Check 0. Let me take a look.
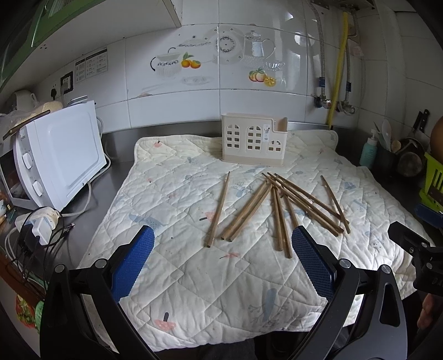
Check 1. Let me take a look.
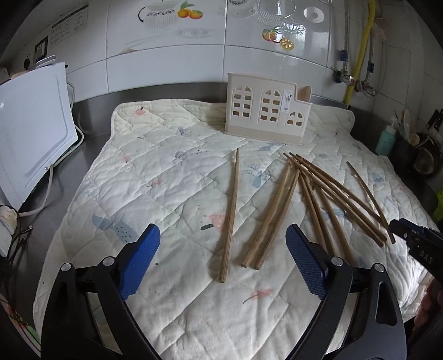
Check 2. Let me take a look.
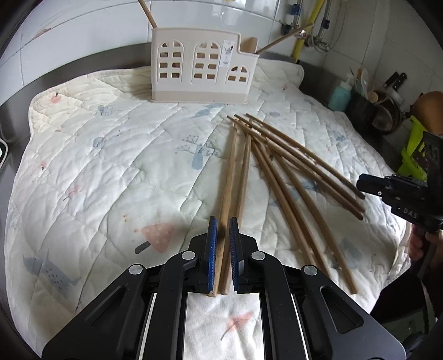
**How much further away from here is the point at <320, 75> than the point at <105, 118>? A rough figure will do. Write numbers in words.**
Twenty-nine centimetres.

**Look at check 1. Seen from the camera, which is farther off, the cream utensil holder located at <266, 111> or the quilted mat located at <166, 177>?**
The cream utensil holder.

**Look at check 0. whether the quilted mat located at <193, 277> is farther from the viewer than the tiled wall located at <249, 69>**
No.

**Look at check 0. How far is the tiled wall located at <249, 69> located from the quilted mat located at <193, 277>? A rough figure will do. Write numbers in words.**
Fifty-nine centimetres.

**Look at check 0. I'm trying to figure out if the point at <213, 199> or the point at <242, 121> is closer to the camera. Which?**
The point at <213, 199>.

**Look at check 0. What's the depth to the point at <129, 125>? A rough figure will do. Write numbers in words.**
Fifty-four centimetres.

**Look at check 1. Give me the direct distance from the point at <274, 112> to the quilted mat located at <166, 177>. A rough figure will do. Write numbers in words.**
Twenty-six centimetres.

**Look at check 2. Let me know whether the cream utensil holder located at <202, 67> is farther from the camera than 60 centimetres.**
No.

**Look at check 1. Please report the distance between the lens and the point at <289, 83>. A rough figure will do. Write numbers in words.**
Twenty-nine centimetres.

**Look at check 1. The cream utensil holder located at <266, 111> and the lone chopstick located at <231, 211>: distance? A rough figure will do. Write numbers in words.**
Twenty-five centimetres.

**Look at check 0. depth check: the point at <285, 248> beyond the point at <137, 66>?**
No.

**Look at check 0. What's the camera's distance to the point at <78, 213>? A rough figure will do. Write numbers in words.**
Thirty centimetres.

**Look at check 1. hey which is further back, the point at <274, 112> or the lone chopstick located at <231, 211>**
The point at <274, 112>.

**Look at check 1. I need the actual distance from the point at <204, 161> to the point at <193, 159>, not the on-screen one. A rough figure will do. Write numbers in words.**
Two centimetres.

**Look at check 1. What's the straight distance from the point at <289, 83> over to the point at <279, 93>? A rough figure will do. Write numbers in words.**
Three centimetres.

